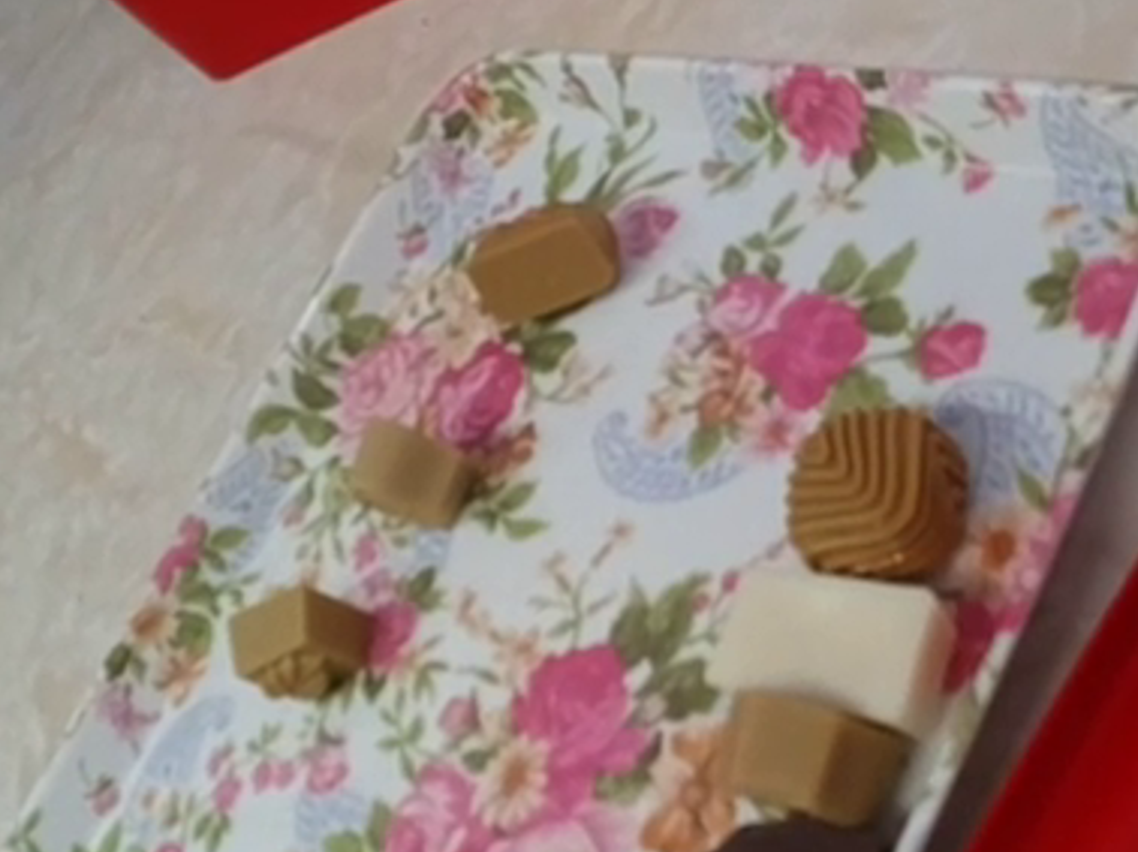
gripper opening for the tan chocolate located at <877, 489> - 3 cm
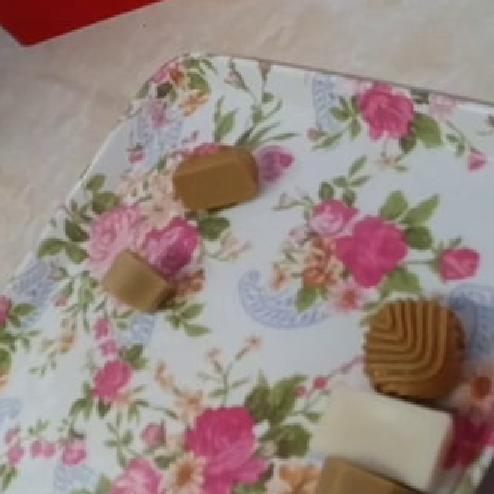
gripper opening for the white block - 2 cm
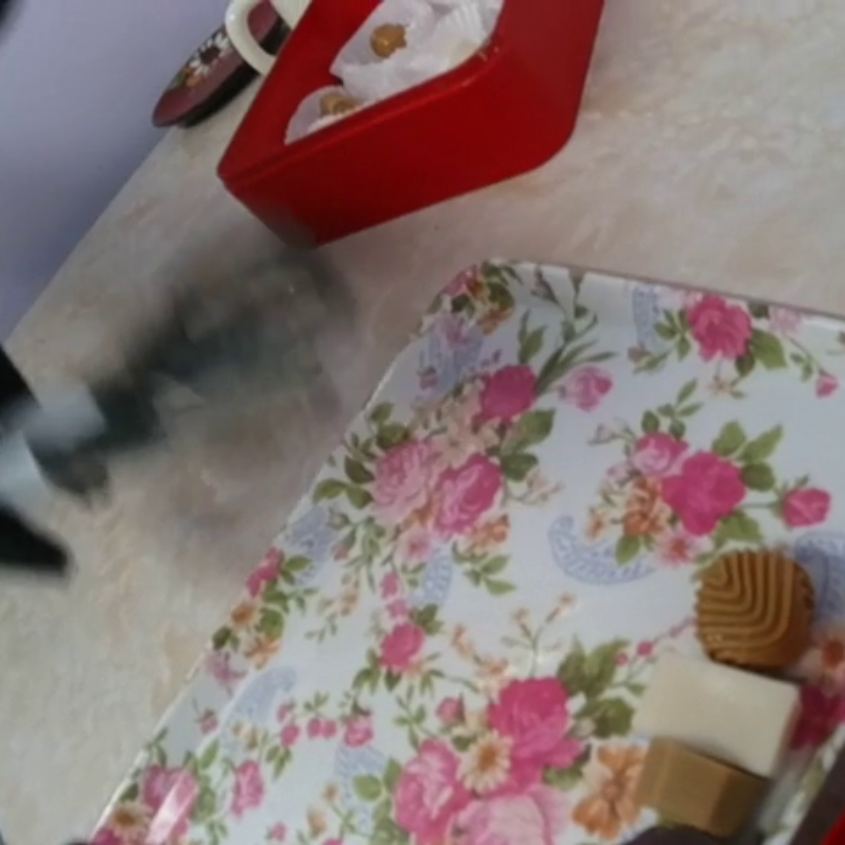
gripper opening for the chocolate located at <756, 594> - 3 cm
